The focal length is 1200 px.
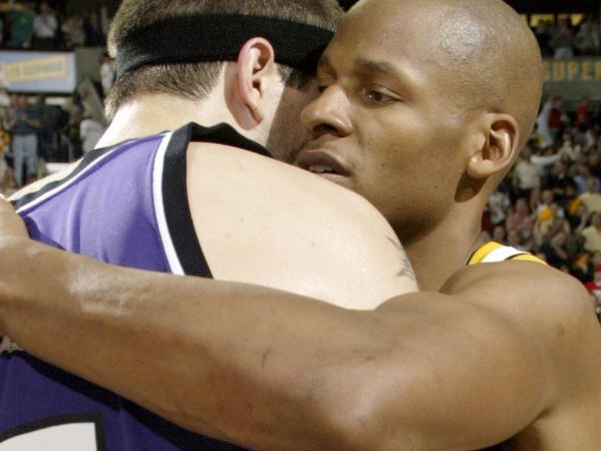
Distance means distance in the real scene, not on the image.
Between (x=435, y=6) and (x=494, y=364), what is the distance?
936 mm

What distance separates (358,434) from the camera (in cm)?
132

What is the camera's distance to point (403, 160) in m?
2.21

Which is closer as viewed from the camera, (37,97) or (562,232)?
(562,232)

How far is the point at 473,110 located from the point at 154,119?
0.67 meters

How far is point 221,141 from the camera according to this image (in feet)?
5.27

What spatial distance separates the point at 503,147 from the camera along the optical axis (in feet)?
7.57

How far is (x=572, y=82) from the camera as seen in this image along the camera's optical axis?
23.8 m

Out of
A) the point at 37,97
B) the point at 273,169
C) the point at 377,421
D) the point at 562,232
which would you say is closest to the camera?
the point at 377,421

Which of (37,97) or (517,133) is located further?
(37,97)

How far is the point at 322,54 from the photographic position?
6.94 feet

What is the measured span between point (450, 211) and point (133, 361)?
1.03 meters

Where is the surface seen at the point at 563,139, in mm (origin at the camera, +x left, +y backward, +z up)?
(-4353, -20085, 1424)

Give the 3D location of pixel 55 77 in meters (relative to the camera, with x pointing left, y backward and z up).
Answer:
(4.47, -21.87, 2.70)

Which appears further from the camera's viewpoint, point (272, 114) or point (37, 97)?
point (37, 97)

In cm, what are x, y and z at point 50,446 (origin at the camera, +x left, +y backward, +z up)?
(31, -148, -27)

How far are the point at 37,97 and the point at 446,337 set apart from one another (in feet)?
66.8

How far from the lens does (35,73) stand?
21.8 metres

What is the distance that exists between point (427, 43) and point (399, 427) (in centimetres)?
101

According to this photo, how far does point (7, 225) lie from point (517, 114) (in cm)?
107

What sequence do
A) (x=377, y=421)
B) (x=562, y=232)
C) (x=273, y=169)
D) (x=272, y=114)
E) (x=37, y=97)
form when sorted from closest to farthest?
(x=377, y=421) → (x=273, y=169) → (x=272, y=114) → (x=562, y=232) → (x=37, y=97)

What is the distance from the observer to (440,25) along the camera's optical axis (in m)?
2.18

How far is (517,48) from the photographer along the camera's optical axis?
2.28 meters
